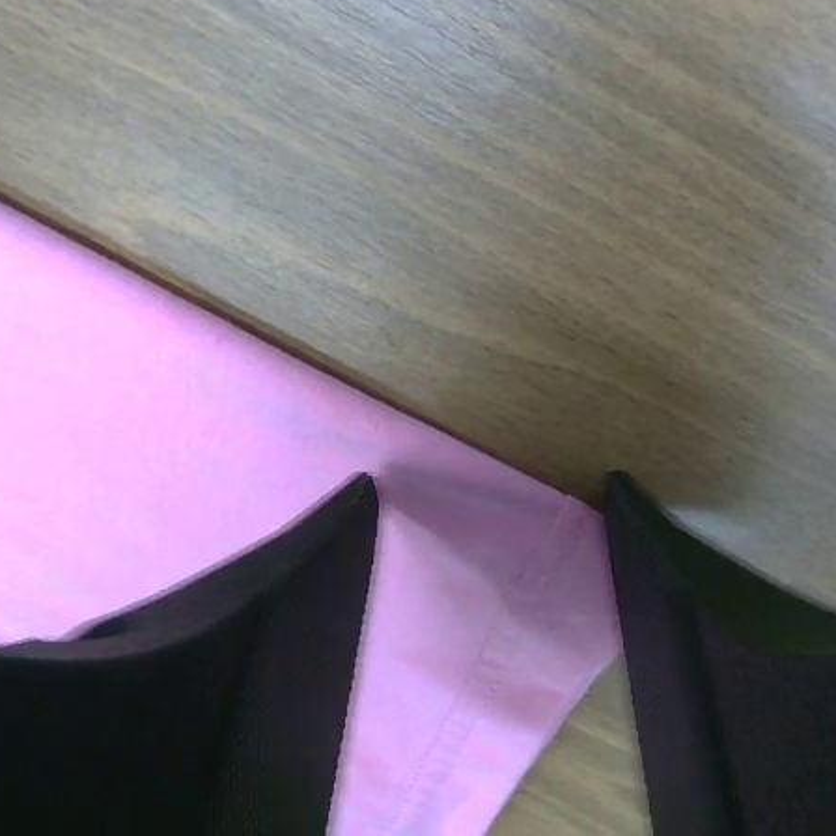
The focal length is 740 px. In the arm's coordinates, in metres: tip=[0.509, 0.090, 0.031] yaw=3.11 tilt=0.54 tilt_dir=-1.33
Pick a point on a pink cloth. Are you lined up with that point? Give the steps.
Pink cloth: at (111, 439)
Spot straight below the gripper: (496, 471)
Error right in the picture: about -0.091 m
Error up in the picture: about 0.002 m
Picture right, in the arm's axes = (cos(yaw), sin(yaw)) = (cos(3.11), sin(3.11)) = (-1.000, 0.032)
Picture up, in the arm's axes = (-sin(yaw), cos(yaw)) = (-0.032, -1.000)
Move = error right * picture right + error up * picture up = -0.091 * (-1.000, 0.032) + 0.002 * (-0.032, -1.000) = (0.091, -0.005) m
Target = tip + move = (0.509, 0.090) + (0.091, -0.005) = (0.600, 0.085) m
Length of the move = sqrt(0.091^2 + (-0.005)^2) = 0.091 m
Lined up (within 0.02 m)? 0.091 >= 0.02, so no
